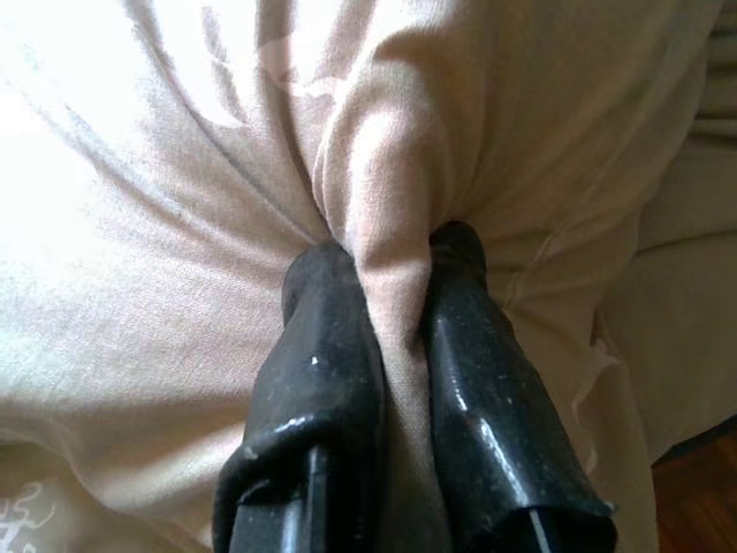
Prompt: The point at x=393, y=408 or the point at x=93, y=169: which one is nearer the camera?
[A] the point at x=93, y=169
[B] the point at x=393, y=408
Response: B

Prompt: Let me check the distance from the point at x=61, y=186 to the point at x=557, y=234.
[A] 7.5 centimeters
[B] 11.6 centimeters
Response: B

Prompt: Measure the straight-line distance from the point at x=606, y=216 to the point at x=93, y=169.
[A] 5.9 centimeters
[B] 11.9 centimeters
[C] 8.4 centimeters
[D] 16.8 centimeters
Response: B

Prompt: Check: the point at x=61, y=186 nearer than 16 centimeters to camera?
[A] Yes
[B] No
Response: A

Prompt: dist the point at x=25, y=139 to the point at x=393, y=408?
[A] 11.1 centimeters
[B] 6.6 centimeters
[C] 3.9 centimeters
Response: A

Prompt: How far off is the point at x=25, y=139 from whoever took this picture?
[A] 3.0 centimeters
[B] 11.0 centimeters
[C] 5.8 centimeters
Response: B

